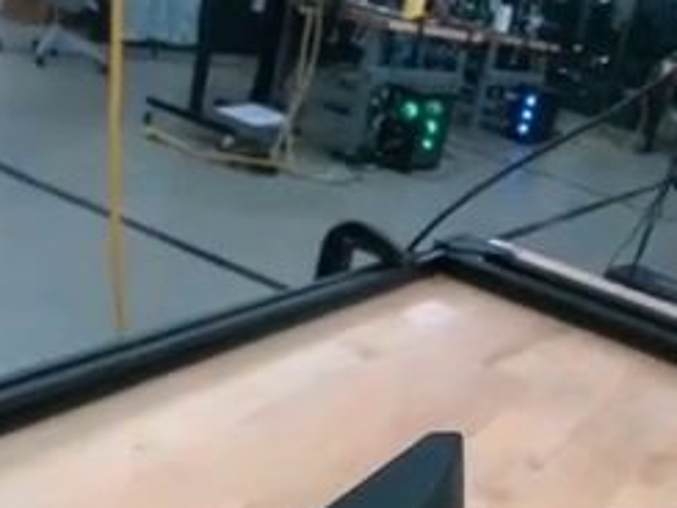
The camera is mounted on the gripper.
### From this vantage point, how far off is point x=399, y=327? Use m.
around 0.676 m

### depth of point x=59, y=23
Use m.
around 6.028 m

### So is point x=449, y=376 further from the camera than 0.4 m, would you say? (yes/no)
yes

### Need depth of point x=451, y=363 from the camera. Use m.
around 0.630 m

### Quick one: depth of point x=476, y=147? Use m.
around 5.860 m

### What's the distance to point x=374, y=150 from the camera position? Use m.
around 5.268 m

### If I'm looking through this camera, how far away is point x=570, y=445? Use m.
around 0.542 m

